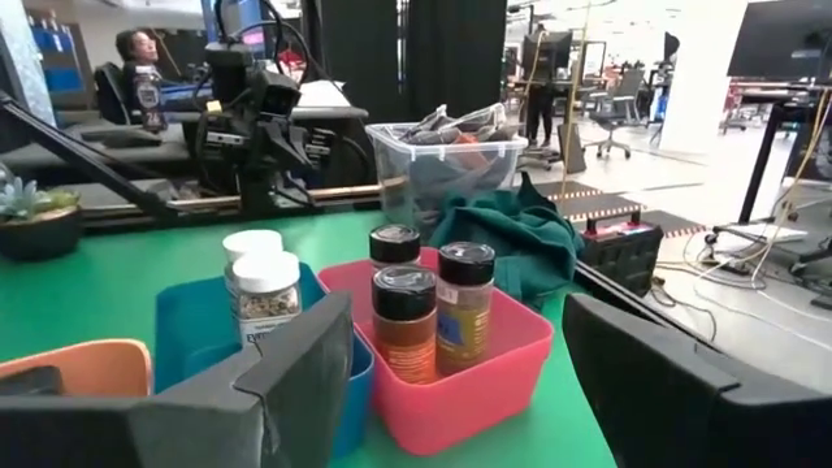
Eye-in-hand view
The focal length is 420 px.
* **fingertip plane to the blue tray at 191,346:** 22 cm
* **tool tip to the pink plastic tray at 434,414 along axis:** 11 cm
* **left-right and up-down from the tool axis to the blue tray at 191,346:** left: 21 cm; down: 17 cm
* **tool tip to the cap at 403,281:** 18 cm
